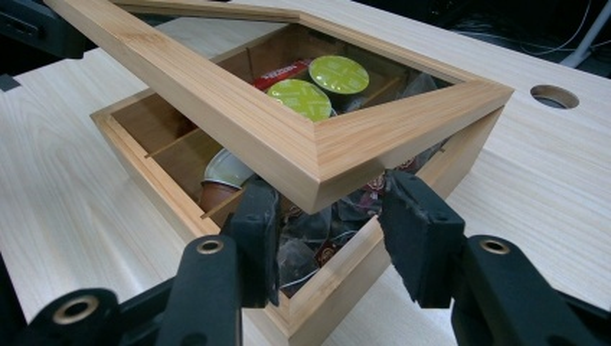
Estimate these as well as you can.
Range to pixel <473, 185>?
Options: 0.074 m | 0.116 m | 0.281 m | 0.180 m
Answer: 0.281 m
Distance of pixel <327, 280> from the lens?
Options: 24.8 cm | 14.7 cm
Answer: 14.7 cm
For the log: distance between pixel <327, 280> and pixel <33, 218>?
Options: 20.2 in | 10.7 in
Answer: 10.7 in
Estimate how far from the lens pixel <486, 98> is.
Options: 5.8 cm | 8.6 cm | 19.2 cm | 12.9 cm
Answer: 19.2 cm
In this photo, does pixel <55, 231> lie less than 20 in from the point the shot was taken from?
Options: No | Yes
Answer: Yes
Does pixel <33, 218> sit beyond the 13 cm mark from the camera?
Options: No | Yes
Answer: Yes
